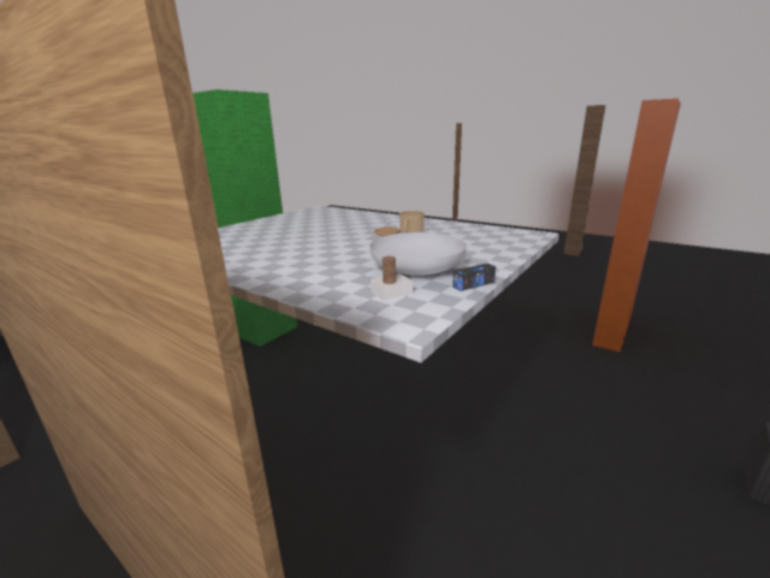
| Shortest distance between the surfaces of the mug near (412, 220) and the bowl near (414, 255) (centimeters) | 16 |
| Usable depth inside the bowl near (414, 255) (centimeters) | 6 |
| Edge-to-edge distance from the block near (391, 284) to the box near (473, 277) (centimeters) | 10 |
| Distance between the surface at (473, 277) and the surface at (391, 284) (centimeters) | 19 |
